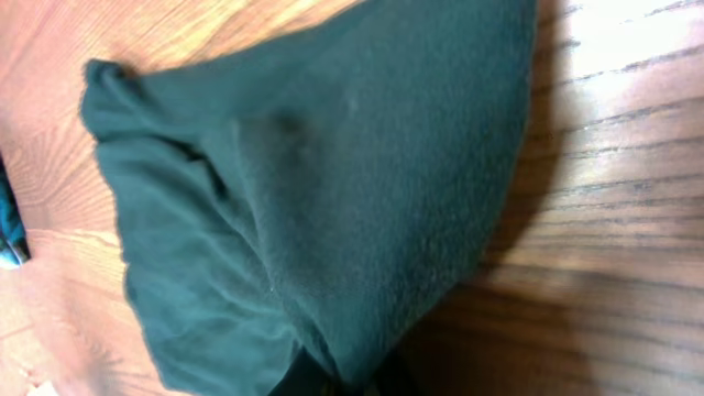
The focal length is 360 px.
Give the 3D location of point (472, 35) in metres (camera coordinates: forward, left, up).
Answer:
(0.108, -0.038, 0.049)

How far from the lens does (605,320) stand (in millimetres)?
106

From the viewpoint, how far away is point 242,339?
0.214m

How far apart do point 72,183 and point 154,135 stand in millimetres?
256

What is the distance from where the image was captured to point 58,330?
2.140 ft

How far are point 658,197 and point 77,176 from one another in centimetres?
47.1

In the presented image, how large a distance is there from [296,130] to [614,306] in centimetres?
13.0

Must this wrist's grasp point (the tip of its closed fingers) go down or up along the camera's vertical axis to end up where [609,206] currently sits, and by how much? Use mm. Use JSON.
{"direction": "up", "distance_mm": 32}

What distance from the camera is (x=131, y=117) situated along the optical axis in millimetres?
238

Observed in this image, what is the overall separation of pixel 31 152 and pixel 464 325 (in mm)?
595

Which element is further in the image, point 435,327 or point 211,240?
point 211,240

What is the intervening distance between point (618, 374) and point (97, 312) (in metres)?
0.549

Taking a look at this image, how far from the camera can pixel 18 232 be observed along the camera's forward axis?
62.3 centimetres

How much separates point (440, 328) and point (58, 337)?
81.3 centimetres

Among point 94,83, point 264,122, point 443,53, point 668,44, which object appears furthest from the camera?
point 94,83

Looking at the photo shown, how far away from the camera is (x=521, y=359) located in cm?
12.5

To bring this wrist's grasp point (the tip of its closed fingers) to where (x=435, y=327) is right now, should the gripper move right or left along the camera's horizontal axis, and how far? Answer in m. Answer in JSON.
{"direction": "right", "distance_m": 0.035}

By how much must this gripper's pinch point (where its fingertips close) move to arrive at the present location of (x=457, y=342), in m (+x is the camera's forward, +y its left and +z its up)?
(0.045, -0.043, -0.023)

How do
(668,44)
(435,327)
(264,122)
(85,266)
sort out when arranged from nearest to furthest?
(668,44)
(435,327)
(264,122)
(85,266)

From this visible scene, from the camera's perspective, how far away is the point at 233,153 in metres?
0.182

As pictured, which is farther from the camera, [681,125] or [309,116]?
[309,116]

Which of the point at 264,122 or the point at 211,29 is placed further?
the point at 211,29

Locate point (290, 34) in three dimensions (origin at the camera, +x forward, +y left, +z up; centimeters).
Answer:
(15.4, 2.5, 7.0)

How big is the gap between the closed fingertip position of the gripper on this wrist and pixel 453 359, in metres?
0.071

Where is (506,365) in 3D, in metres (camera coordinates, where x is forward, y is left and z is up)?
(0.129, -0.058, -0.062)

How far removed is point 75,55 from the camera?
12.17 inches

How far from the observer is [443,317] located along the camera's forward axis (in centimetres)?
14.1
